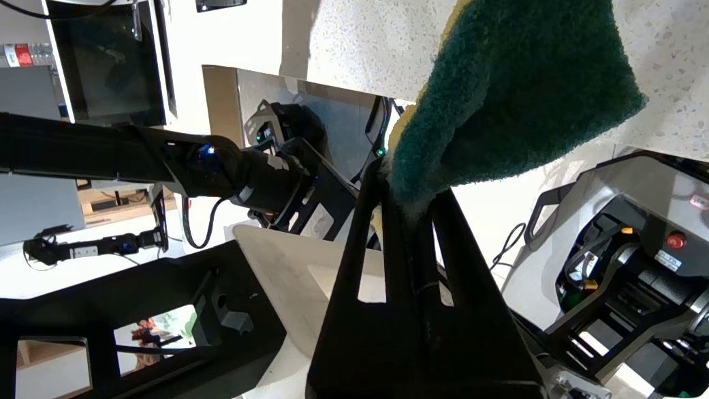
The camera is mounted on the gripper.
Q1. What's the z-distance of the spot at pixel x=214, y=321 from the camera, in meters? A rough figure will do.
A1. 0.28 m

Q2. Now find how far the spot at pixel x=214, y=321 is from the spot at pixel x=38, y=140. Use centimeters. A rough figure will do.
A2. 32 cm

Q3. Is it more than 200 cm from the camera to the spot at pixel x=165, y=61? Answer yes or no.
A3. No

